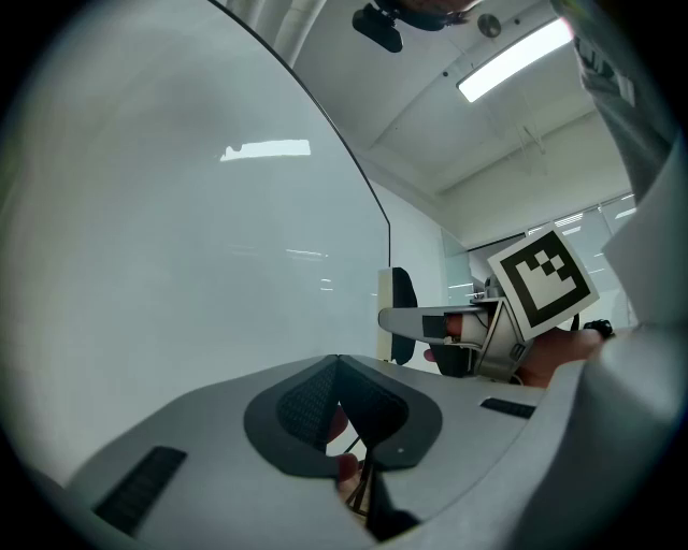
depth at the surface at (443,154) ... 179.5 centimetres
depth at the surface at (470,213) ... 218.1 centimetres
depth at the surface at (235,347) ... 14.4 centimetres
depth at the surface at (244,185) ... 16.0 centimetres
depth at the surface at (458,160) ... 182.5 centimetres
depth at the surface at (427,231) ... 177.2 centimetres
